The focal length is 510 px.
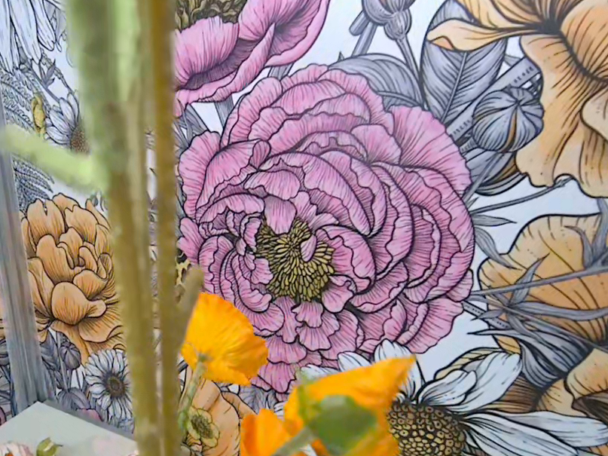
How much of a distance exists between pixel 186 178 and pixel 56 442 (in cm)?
44.0

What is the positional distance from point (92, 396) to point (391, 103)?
0.616 m

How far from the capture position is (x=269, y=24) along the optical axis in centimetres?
57.1

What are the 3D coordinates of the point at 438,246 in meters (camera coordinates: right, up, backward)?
(0.122, -0.023, -0.555)

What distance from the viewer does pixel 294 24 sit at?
563mm

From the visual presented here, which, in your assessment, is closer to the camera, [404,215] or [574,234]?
[574,234]

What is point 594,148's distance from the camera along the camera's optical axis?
19.78 inches

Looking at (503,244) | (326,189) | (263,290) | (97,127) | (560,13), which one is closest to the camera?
(97,127)

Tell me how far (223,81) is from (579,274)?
0.386 metres

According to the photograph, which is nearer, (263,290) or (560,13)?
(560,13)

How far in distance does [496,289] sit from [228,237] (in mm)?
286

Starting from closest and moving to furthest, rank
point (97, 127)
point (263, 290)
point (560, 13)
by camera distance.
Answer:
1. point (97, 127)
2. point (560, 13)
3. point (263, 290)

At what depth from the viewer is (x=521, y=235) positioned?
0.529 meters

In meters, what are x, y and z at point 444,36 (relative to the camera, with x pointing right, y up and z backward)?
(0.111, 0.150, -0.523)

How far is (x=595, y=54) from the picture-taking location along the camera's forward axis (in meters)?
0.493

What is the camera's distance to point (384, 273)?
57.7cm

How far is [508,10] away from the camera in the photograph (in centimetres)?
50.6

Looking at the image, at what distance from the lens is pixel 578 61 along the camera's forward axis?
497mm

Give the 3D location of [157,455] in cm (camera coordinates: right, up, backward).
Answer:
(-1.9, -2.9, -6.3)

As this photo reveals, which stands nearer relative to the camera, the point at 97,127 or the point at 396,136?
the point at 97,127

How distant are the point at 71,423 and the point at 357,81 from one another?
0.628 meters

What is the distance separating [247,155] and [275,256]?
114 mm

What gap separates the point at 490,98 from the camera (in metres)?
0.519
